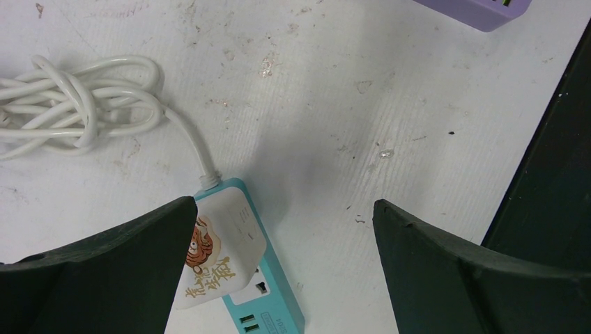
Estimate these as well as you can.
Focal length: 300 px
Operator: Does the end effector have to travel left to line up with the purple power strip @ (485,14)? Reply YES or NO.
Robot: NO
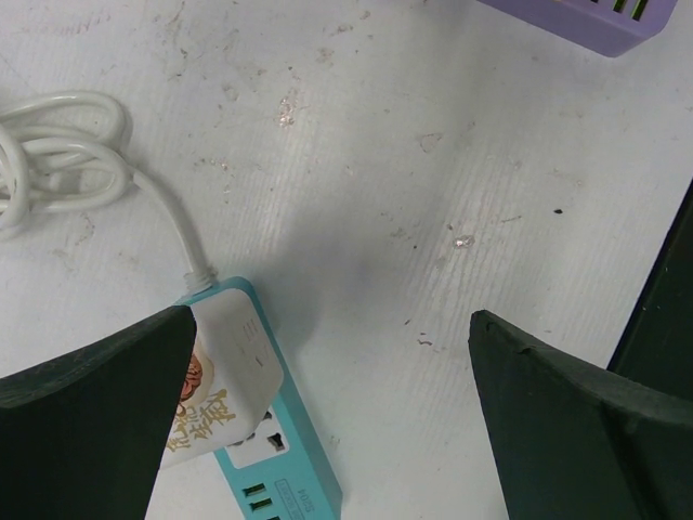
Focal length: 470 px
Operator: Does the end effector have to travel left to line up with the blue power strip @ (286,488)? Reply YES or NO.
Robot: YES
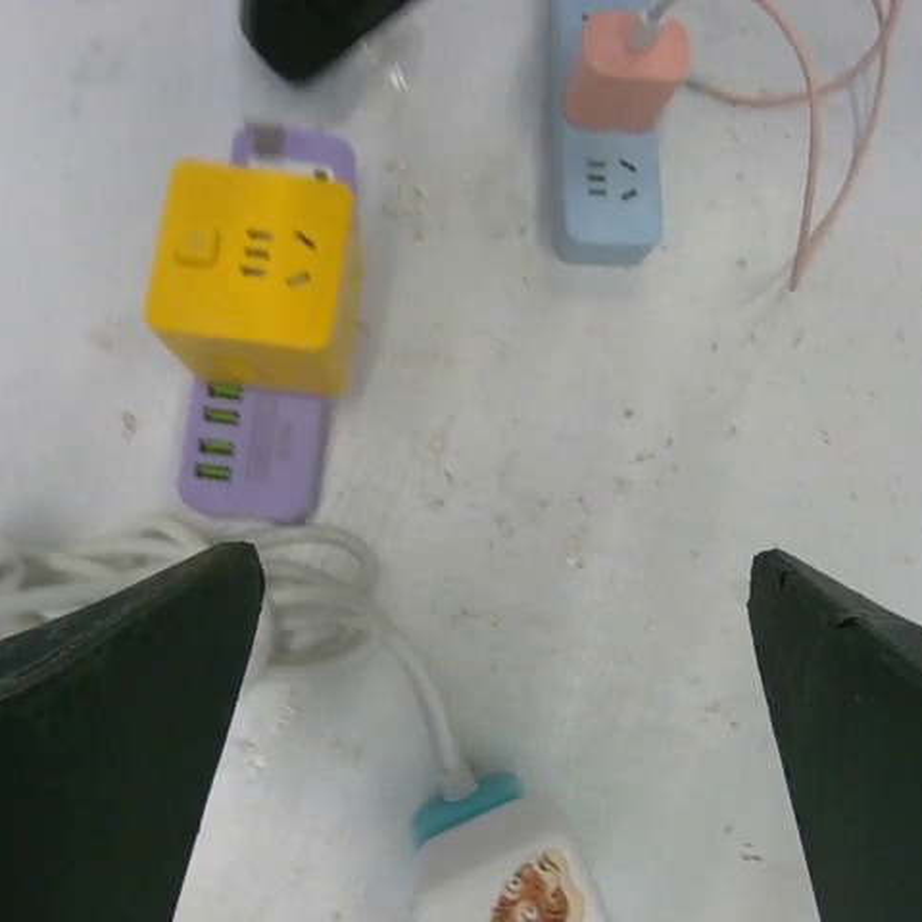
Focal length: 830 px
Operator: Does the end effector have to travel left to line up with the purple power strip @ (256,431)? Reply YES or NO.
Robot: YES
